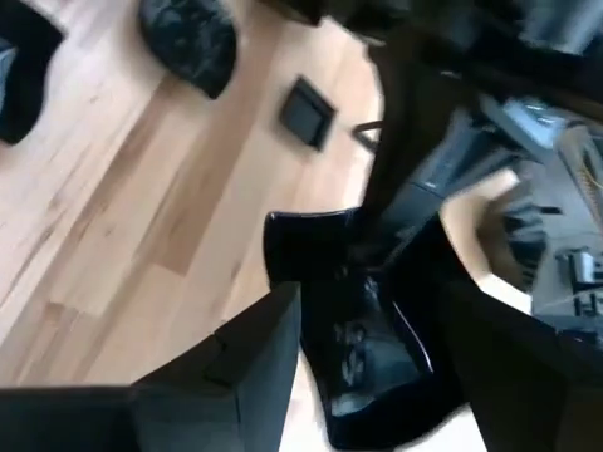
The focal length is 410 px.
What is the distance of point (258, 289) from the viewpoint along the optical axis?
1.240ft

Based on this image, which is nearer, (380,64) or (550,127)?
(550,127)

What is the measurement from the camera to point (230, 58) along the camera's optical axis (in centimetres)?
35.7

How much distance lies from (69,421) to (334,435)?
130mm

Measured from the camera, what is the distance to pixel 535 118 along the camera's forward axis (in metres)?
0.136

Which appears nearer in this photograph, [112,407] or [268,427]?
[112,407]

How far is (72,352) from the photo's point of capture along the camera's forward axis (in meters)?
0.280

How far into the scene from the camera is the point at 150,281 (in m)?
0.317

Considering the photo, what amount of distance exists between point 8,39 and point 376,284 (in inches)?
10.53

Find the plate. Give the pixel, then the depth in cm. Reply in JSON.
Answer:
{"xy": [362, 339], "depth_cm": 16.8}

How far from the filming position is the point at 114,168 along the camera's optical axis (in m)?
0.310

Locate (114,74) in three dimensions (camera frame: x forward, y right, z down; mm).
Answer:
(317, -139, -114)

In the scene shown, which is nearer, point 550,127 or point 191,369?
point 191,369

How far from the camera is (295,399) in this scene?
1.289ft

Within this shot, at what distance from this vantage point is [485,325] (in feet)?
0.253

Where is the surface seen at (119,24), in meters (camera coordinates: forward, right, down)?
(0.324, -0.139, -0.155)

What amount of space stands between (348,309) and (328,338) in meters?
0.015

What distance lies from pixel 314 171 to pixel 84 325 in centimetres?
25.6
